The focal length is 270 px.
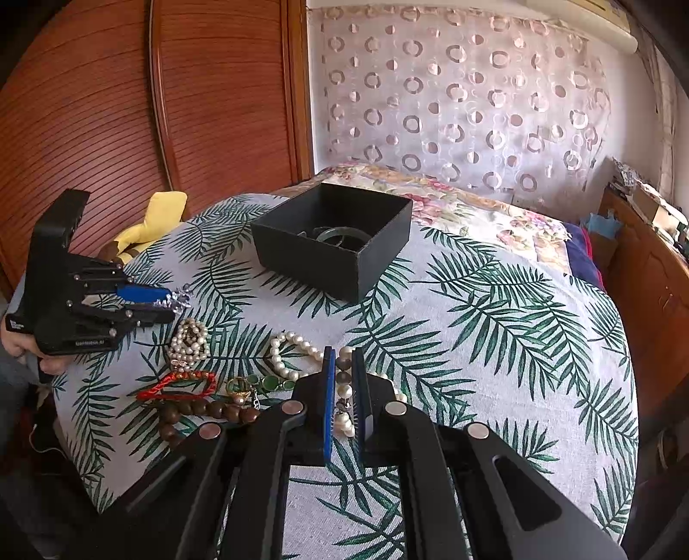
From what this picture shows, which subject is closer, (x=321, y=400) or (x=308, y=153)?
(x=321, y=400)

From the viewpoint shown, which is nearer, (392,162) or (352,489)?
(352,489)

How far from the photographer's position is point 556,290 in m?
0.24

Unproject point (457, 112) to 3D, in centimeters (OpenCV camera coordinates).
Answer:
(81.6, -127.7, 145.1)

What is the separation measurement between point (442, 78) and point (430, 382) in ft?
6.72

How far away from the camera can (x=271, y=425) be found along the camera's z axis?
6.9 cm

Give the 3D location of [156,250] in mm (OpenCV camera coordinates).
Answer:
(-299, -65, 344)

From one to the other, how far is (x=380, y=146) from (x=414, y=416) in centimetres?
221.5

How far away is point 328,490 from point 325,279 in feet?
0.56

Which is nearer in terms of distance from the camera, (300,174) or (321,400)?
(321,400)

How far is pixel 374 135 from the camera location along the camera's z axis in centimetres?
186.7

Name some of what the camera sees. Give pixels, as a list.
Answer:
- black box [331, 241]
- green-stone chain [258, 383]
- pearl necklace [298, 340]
- wooden bead bracelet [206, 409]

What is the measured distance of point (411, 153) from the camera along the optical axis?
1832 millimetres

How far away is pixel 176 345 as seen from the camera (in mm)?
199

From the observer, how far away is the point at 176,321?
23.0 centimetres

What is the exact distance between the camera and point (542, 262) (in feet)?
2.47

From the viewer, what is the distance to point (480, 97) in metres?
1.29

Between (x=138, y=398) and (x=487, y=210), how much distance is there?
131.8cm
